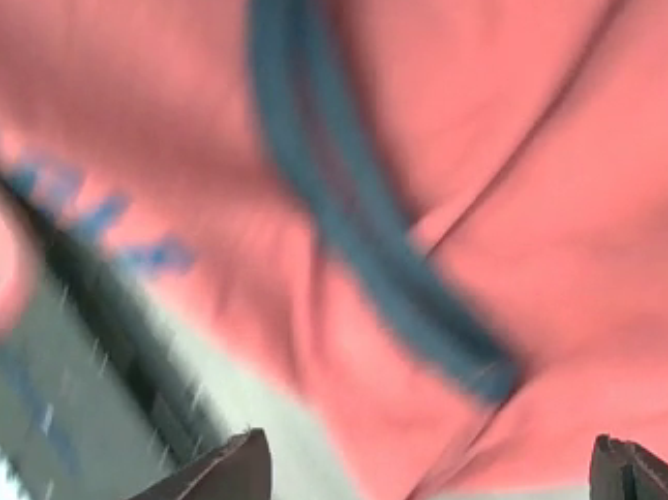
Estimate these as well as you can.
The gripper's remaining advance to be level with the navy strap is 176 mm.
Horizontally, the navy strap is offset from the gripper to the left.
